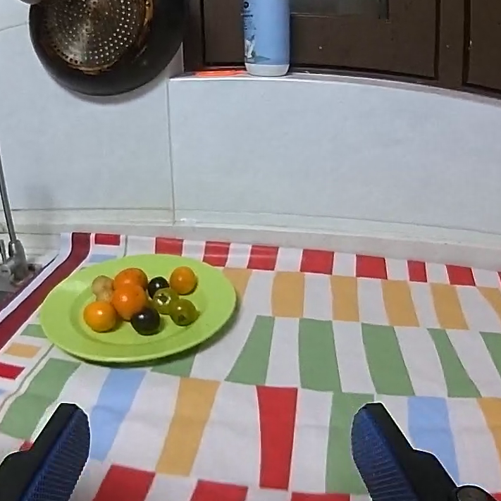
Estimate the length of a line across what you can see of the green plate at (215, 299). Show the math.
True span ≈ 21.3 cm
Edges: (44, 328), (233, 289)
Span in the image = √((233 − 44)² + (328 − 289)²) = 193 px
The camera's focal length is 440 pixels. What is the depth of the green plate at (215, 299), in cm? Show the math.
Distance from the camera = focal length × true span ÷ span in the image = 440 × 21.3 ÷ 193 = 48.6 cm
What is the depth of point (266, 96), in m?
0.51
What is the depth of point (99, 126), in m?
0.56
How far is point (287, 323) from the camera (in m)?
0.46
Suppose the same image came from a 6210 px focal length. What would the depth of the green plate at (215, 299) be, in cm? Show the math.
Distance from the camera = focal length × true span ÷ span in the image = 6210 × 21.3 ÷ 193 = 685.4 cm
